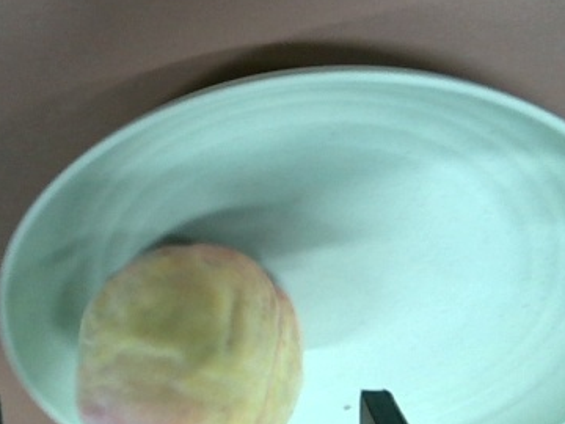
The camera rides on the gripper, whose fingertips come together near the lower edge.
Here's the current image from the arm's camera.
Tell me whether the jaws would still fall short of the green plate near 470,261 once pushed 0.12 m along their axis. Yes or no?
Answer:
no
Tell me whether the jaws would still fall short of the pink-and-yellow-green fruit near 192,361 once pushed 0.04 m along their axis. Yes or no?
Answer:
no
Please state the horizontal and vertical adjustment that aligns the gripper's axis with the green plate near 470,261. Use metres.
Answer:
To line the gripper up with the green plate near 470,261 in its own frame, it should move 0.100 m to the right and 0.026 m up.
